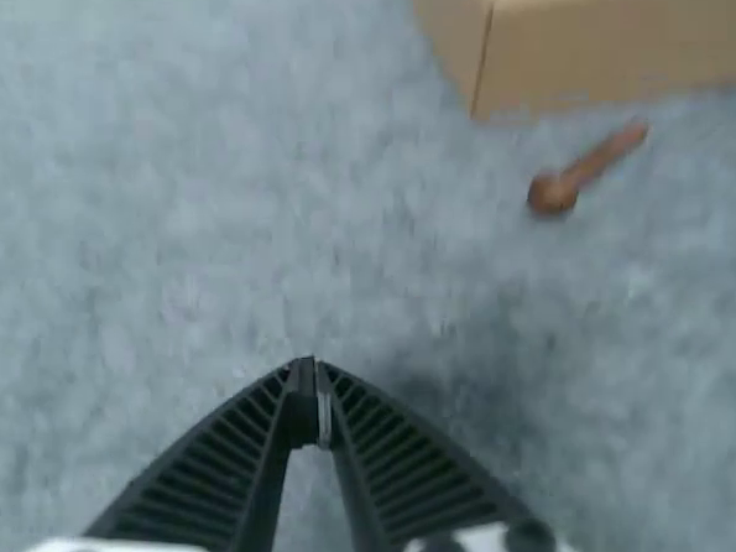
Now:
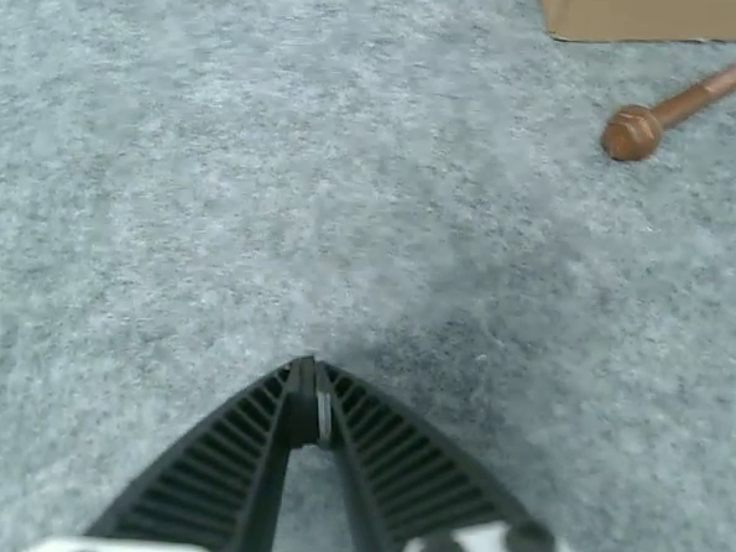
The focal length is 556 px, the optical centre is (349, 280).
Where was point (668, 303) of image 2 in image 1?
[612, 334]
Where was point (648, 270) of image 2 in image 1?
[588, 308]
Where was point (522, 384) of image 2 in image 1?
[492, 428]
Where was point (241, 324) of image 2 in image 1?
hidden
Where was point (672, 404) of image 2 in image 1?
[630, 426]
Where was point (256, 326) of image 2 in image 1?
hidden
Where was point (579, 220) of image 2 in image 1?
[521, 274]
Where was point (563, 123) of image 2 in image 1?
[494, 192]
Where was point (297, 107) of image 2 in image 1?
[261, 214]
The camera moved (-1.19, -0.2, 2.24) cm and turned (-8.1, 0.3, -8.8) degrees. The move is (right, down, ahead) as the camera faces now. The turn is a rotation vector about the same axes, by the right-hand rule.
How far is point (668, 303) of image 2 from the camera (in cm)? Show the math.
In image 1: (612, 334)
Lens distortion: small
Corrected for the turn = (612, 334) rotated by (8.1, -0.3, 8.8) degrees = (601, 294)
Parallax in x = 601 − 668 = -67 px
Pixels from centre = 601 − 349 = 252 px
Depth = (focal length × move right − pixels from centre × move ahead) / parallax = (556 × (-1.19) − 252 × 2.24) / (-67) = (-661.64 − 564.48) / (-67) = -1226.12 / (-67) = 18.3 cm
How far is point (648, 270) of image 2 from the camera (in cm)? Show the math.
In image 1: (588, 308)
Lens distortion: small
Corrected for the turn = (588, 308) rotated by (8.1, -0.3, 8.8) degrees = (583, 266)
Parallax in x = 583 − 648 = -65 px
Pixels from centre = 583 − 349 = 234 px
Depth = (focal length × move right − pixels from centre × move ahead) / parallax = (556 × (-1.19) − 234 × 2.24) / (-65) = (-661.64 − 524.16) / (-65) = -1185.8 / (-65) = 18.2 cm
